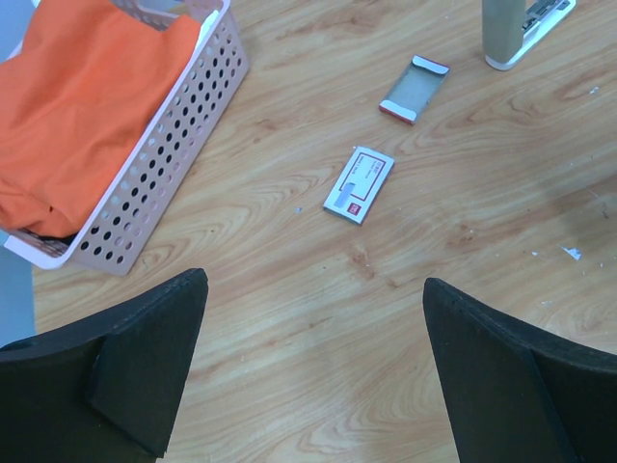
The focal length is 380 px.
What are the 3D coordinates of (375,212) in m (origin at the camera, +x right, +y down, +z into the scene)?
(0.055, -0.020, 0.343)

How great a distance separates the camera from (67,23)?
36.9cm

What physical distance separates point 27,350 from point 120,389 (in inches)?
0.97

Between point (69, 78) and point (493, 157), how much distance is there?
419 millimetres

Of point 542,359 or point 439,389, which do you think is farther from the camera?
point 439,389

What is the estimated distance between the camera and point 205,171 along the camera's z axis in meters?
0.395

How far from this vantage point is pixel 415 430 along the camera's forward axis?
27.9 cm

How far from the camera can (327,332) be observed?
1.036 ft

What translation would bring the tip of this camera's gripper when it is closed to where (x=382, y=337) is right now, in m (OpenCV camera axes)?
(0.056, 0.064, 0.157)

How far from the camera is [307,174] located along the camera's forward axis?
370 millimetres

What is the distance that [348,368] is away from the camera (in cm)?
30.3

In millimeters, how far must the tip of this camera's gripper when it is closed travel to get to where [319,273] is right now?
186

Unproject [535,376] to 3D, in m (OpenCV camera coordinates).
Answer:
(0.043, 0.027, 0.072)

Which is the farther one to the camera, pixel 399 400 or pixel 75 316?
pixel 75 316

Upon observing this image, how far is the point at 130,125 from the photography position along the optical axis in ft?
1.037

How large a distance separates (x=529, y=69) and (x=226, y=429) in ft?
1.404

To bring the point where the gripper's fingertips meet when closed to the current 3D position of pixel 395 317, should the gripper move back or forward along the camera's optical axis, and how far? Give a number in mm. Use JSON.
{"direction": "forward", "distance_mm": 160}

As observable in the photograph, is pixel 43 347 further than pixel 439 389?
No

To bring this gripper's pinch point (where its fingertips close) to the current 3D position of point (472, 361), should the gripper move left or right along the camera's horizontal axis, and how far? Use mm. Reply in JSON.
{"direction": "right", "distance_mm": 43}

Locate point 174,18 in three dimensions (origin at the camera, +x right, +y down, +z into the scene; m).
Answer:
(-0.150, -0.231, 0.398)

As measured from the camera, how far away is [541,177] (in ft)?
1.062

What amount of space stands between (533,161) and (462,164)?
0.197 ft

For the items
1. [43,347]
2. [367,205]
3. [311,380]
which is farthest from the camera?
[367,205]

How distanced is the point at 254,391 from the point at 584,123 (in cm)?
37.0

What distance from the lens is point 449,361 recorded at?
117 millimetres

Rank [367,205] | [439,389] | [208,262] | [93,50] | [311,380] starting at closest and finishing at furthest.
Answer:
[439,389], [311,380], [367,205], [208,262], [93,50]

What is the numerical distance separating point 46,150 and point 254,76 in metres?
0.222
